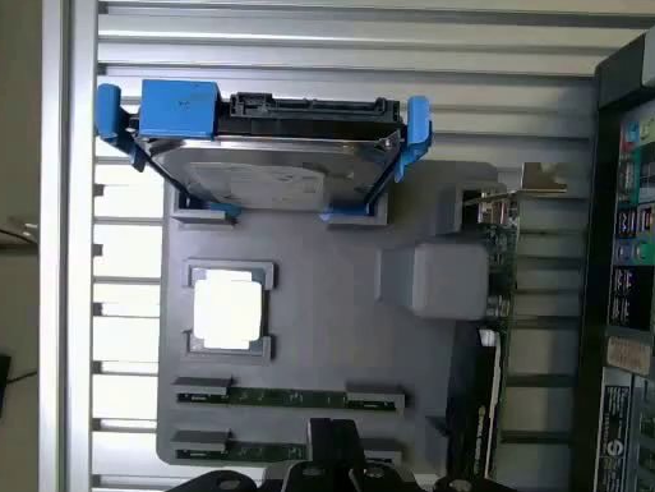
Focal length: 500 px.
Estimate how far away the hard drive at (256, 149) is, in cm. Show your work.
Real size: about 11.6 cm
Endpoints: (103, 139), (415, 160)
Size in the image = sqrt((415 - 103)^2 + (160 - 139)^2) = 313 px
Depth = focal length * real size / size in the image = 500 * 11.6 / 313 = 18.5 cm
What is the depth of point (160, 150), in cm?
19.1
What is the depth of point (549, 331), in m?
0.336
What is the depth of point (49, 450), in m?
0.343
